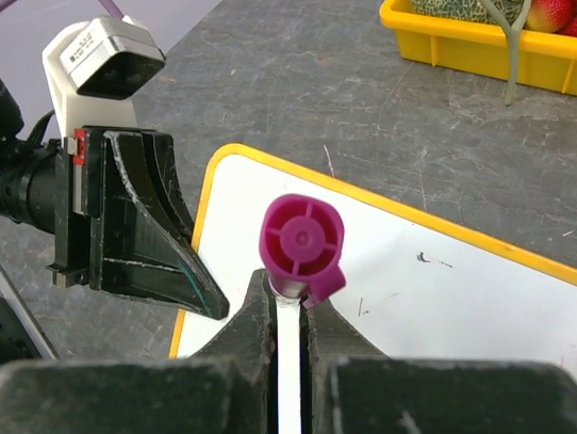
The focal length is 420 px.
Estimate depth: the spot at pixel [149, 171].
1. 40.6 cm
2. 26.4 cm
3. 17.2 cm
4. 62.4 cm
2
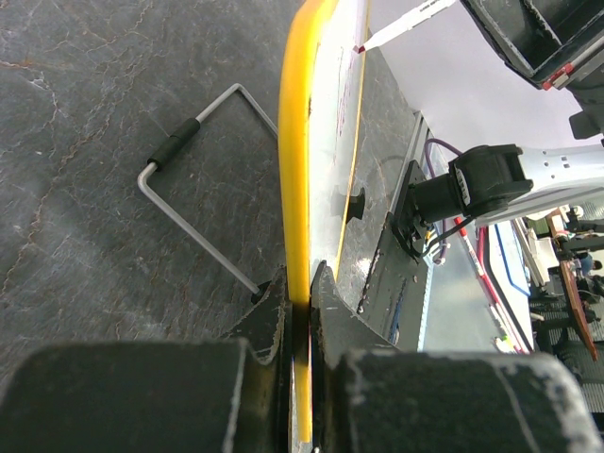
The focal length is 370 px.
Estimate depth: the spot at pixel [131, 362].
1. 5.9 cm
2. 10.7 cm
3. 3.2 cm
3
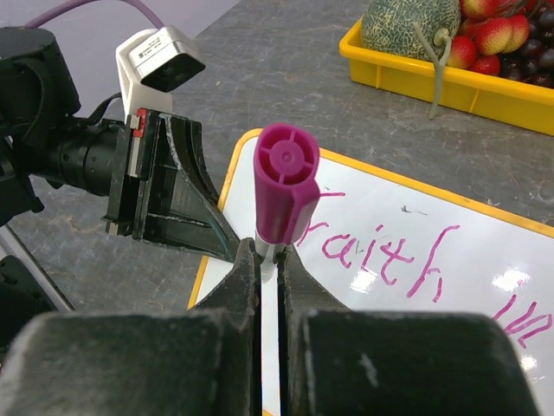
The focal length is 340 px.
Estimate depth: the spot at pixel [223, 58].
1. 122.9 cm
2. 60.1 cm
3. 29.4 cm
2
